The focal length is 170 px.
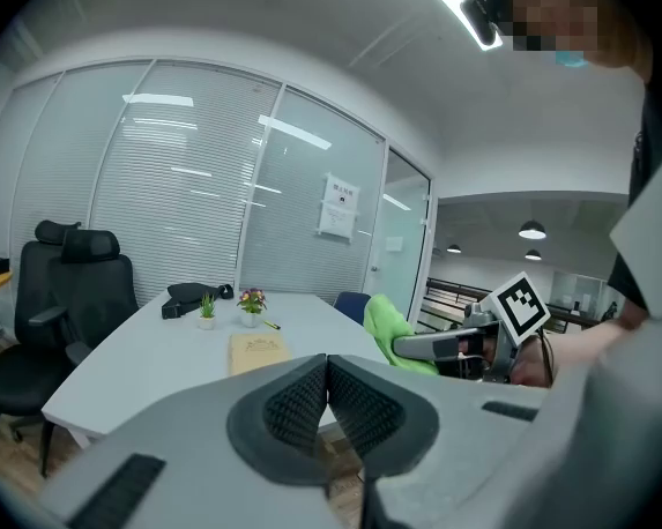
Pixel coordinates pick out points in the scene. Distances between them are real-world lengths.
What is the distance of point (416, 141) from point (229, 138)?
6.796ft

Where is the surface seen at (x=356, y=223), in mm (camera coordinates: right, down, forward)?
(221, -357, 1487)

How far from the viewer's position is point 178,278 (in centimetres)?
85.7

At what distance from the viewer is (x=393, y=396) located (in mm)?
57

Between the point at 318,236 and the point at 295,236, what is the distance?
0.185 meters

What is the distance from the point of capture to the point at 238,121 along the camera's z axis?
0.900 m

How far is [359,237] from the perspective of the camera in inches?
59.93

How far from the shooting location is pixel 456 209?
3257 mm

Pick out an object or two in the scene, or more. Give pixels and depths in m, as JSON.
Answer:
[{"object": "book", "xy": [257, 351], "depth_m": 0.400}]

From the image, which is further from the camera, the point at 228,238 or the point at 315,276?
the point at 315,276

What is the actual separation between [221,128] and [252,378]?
1406 millimetres

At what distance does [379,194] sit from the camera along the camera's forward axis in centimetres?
156.9

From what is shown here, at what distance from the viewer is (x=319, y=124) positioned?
119.7cm

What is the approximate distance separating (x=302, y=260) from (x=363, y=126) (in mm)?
1389

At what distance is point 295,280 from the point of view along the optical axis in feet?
4.177

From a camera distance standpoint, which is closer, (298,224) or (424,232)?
(298,224)

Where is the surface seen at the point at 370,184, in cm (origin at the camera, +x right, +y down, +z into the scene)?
(36.3, -73.8, 151.1)

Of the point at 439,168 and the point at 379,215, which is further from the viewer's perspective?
the point at 439,168
